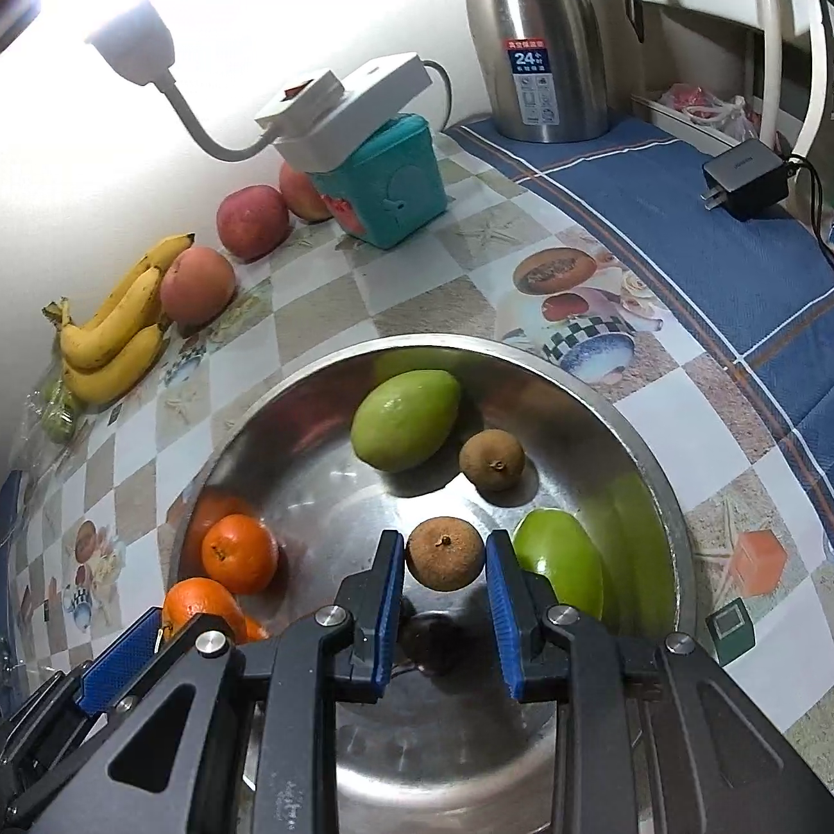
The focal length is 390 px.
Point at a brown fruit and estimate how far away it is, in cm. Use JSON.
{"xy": [443, 548], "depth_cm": 11.5}
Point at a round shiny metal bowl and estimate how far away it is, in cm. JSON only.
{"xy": [443, 754], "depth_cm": 12.9}
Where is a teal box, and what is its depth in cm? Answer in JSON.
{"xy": [386, 189], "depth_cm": 22.5}
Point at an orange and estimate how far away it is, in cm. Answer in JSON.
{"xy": [240, 551], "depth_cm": 16.1}
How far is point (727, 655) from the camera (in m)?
0.113
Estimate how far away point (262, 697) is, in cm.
6.3
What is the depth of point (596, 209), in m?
0.234
